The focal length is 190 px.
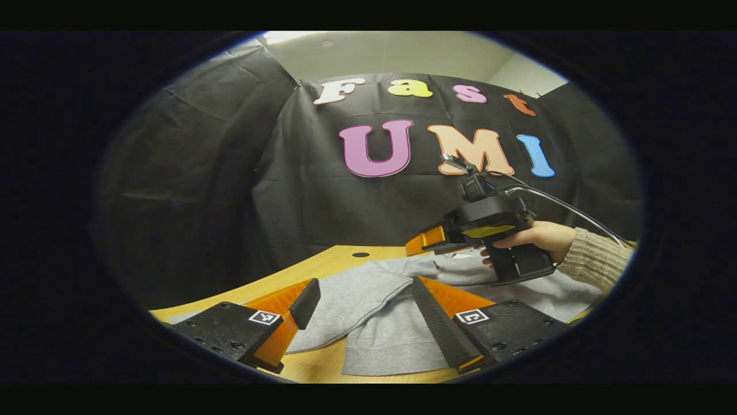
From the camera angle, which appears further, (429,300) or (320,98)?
(320,98)

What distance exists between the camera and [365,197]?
680 mm

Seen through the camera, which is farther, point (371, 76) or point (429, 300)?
point (371, 76)

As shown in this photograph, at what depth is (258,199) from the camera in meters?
0.655

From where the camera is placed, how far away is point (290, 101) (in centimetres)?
69.4

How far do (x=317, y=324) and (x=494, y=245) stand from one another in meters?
0.216

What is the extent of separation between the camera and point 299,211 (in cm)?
70.2

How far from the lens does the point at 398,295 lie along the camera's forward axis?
0.207 m

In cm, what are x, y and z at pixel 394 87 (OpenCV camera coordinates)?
(11.7, -63.9, 65.5)

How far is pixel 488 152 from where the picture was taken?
60.3 cm

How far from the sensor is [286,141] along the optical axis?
681 mm

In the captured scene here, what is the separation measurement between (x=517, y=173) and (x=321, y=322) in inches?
33.94

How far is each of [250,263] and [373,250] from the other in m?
0.523

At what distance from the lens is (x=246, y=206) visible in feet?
1.991

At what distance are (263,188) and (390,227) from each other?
0.535 metres

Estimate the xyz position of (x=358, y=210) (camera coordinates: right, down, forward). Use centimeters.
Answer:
(-3.5, -0.4, 68.5)

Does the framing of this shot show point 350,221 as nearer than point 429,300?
No

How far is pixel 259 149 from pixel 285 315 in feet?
2.480

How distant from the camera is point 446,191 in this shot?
2.081 feet

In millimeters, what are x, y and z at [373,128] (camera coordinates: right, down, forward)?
(20, -368, 656)

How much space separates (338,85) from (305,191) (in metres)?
0.599
